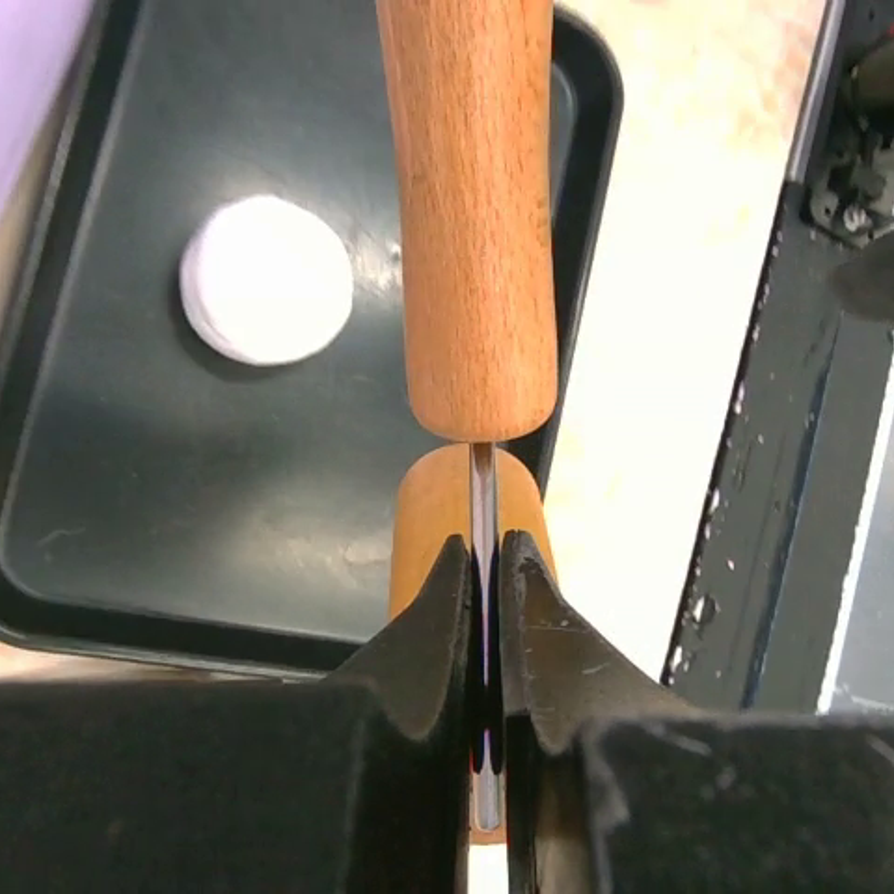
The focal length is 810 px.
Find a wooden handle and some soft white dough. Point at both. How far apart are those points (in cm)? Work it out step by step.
Wooden handle: at (466, 47), depth ≈ 11.7 cm
Soft white dough: at (263, 269), depth ≈ 32.6 cm
Offset across the image ≈ 9.0 cm
Depth offset = 32.6 − 11.7 = 20.9 cm
Straight-line distance = √(offset across the image² + depth offset²) = √(9.0² + 20.9²) = 22.8 cm
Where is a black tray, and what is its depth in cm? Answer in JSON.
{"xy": [170, 520], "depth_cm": 34.4}
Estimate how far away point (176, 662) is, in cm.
32.4
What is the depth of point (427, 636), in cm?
9.9
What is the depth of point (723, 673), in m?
0.475
